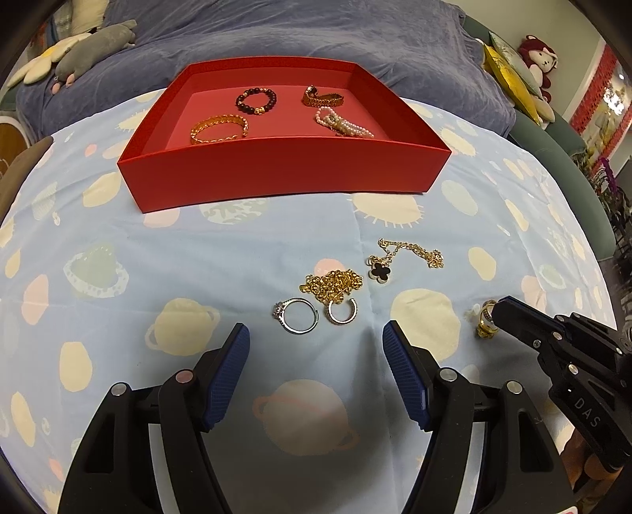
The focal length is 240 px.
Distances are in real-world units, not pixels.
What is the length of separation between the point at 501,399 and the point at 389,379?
70 millimetres

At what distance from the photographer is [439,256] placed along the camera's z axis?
17.0 centimetres

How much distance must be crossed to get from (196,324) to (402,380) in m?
0.106

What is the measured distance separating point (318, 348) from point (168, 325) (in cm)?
8.4

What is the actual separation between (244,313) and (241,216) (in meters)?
0.068

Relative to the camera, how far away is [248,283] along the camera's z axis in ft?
0.446

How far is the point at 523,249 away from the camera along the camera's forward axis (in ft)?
0.657

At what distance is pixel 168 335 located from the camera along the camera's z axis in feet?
0.367

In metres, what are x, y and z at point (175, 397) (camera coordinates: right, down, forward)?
(-0.046, 0.043, 0.062)

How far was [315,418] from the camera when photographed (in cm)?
10.5

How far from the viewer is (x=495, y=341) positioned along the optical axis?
0.141 metres

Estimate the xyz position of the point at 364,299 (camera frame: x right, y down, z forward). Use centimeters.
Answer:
(2.8, 2.0, 14.3)

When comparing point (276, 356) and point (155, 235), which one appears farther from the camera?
point (155, 235)

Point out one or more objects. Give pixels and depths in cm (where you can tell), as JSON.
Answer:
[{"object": "silver ring", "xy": [296, 316]}, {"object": "gold watch", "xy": [324, 99], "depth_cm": 25.9}, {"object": "dark bead bracelet", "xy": [256, 101]}, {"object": "clover necklace", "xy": [379, 271]}, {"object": "gold open ring", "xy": [341, 310]}, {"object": "gold cushion", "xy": [509, 75]}]

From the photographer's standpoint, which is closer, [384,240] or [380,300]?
[380,300]

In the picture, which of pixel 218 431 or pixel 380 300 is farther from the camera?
pixel 380 300

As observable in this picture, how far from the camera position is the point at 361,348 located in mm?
128

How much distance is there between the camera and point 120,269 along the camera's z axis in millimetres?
122
